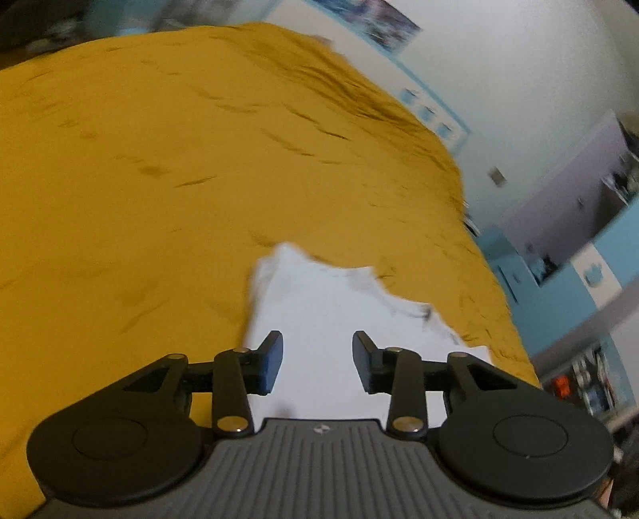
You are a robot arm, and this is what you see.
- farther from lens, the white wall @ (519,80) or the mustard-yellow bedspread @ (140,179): the white wall
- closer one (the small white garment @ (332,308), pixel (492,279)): the small white garment @ (332,308)
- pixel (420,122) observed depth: 5 ft
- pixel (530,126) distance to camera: 5 ft
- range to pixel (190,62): 2 ft
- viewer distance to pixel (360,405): 1 ft
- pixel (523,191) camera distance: 7 ft
